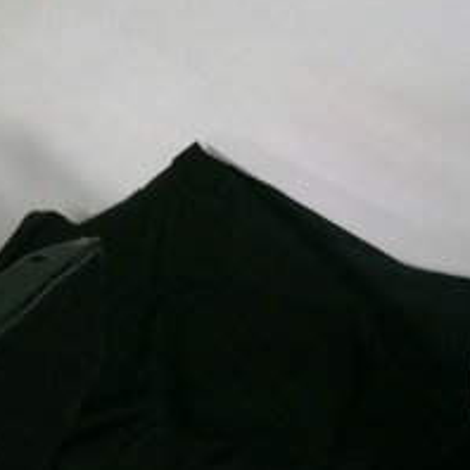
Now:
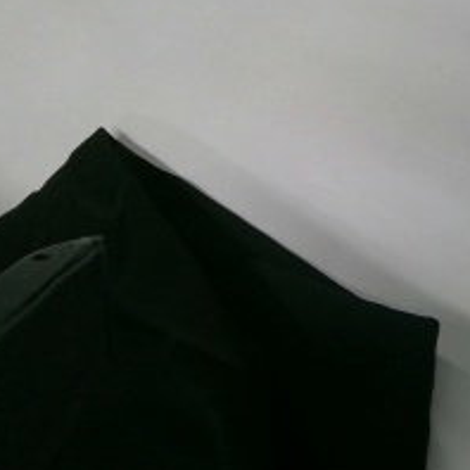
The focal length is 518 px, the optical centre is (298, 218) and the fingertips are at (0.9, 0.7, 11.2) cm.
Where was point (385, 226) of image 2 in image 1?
[437, 221]
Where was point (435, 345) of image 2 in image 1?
out of view
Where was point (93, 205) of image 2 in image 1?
[199, 199]
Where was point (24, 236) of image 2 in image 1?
[139, 223]
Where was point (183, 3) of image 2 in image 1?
[262, 49]
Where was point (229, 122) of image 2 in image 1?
[305, 142]
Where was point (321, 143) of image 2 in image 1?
[383, 160]
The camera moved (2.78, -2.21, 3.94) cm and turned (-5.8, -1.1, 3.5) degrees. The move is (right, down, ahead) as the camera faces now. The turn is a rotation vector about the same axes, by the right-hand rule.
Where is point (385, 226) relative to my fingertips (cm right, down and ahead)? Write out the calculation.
Same point in image 1: (437, 221)
Lens distortion: small
With the camera's turn undone = (437, 221) rotated by (5.8, 1.1, -3.5) degrees = (447, 159)
Shift in y = 159 - 226 = -67 px
Pixels from centre = 159 - 218 = -59 px
Depth = (focal length * move down - pixels from centre * move ahead) / shift = (518 * (-2.21) - (-59) * 3.94) / (-67) = (-1144.78 - (-232.46)) / (-67) = -912.32 / (-67) = 13.6 cm
Right of the camera = (x - centre x) * depth / focal length = (385 - 298) * 13.6 / 518 = 2.3 cm
Down from the camera = (y - centre y) * depth / focal length = (226 - 218) * 13.6 / 518 = 0.2 cm
From the fingertips = (right, down, depth) - fingertips = (2.3, 0.2, 13.6) - (0.9, 0.7, 11.2) = (1.4, -0.5, 2.4) cm
Between the fingers? no
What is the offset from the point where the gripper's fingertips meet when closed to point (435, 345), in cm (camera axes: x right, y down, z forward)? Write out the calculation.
Same point in image 1: out of view, so can't triangulate
Depth by eye ~ 12.0 cm
Right of the camera = (x - centre x) * depth / focal length = (435 - 298) * 12.0 / 518 = 3.2 cm
Down from the camera = (y - centre y) * depth / focal length = (345 - 218) * 12.0 / 518 = 2.9 cm
From the fingertips = (right, down, depth) - fingertips = (3.2, 2.9, 12.0) - (0.9, 0.7, 11.2) = (2.3, 2.2, 0.8) cm
Between the fingers? no
